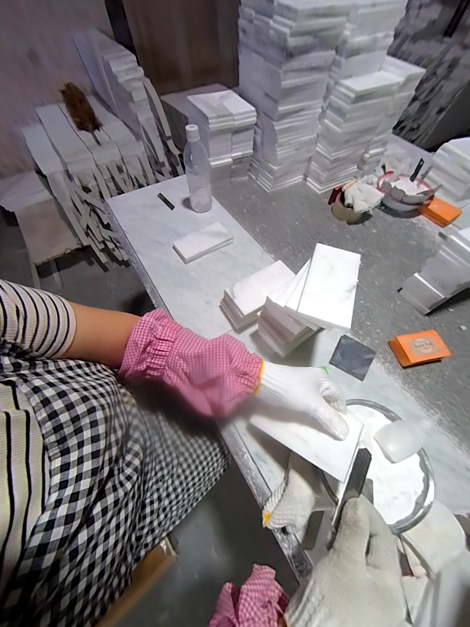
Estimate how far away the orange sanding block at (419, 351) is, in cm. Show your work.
Edge pixels: (393, 353), (444, 343)
True size ≈ 11.0 cm
Size in pixels = √((444 - 393)² + (353 - 343)²) = 52 px
Focal length ≈ 220 px
Distance = focal length · true size / size in pixels = 220 · 11.0 / 52 = 46.5 cm
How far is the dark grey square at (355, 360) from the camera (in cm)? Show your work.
Edge pixels: (334, 348), (370, 366)
True size ≈ 8.0 cm
Size in pixels = √((370 - 334)² + (366 - 348)²) = 40 px
Distance = focal length · true size / size in pixels = 220 · 8.0 / 40 = 44.0 cm
